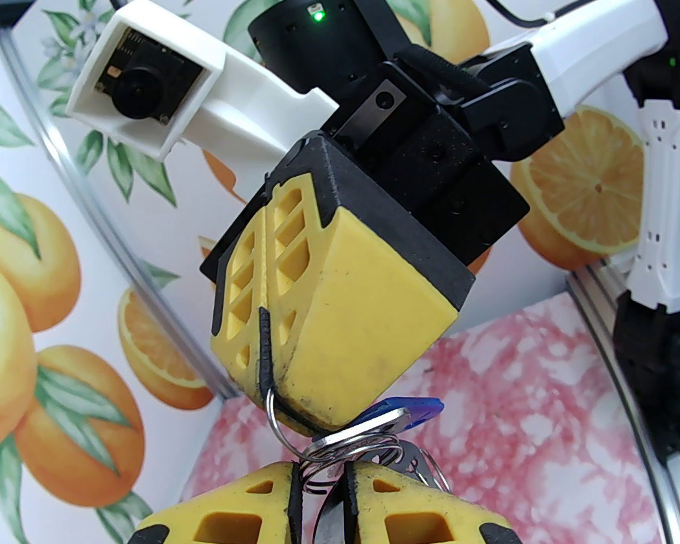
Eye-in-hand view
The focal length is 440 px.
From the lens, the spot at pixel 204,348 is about 874 millimetres away.
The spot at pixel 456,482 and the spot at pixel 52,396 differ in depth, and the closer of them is the spot at pixel 456,482.
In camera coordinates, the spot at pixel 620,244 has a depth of 640 millimetres.
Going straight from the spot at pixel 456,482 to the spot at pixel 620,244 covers 490 millimetres.
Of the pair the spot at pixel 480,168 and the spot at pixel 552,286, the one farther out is the spot at pixel 552,286.
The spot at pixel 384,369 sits 82 millimetres from the camera.
